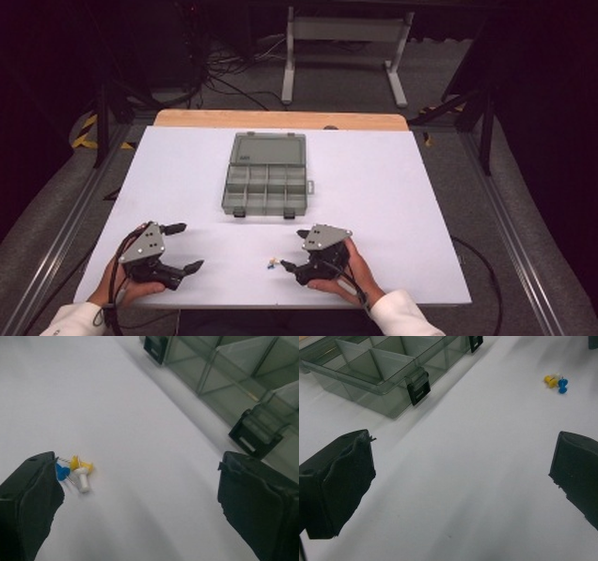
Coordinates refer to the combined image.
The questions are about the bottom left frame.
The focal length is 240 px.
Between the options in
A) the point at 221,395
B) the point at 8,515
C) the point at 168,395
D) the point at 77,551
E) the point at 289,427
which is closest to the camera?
the point at 8,515

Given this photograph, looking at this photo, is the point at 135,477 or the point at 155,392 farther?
the point at 155,392

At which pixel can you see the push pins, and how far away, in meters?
(74, 471), 0.139 meters

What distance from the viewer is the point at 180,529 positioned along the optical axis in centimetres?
13.5

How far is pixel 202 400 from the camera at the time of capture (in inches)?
7.94

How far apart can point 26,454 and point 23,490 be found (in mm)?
96

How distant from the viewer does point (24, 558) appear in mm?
58

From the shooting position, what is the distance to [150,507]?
0.139 meters

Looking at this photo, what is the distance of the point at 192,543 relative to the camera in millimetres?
131

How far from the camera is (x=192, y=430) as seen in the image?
0.182m

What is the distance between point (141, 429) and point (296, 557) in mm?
122

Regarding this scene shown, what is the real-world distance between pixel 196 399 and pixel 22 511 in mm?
173

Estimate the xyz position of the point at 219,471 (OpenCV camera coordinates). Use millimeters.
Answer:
(45, 15, 164)

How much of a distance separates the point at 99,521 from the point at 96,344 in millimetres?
182

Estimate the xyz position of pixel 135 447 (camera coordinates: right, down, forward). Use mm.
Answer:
(-10, -1, 164)

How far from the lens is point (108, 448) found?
0.523ft

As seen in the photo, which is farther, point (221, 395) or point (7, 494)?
point (221, 395)

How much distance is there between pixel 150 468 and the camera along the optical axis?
15.6cm
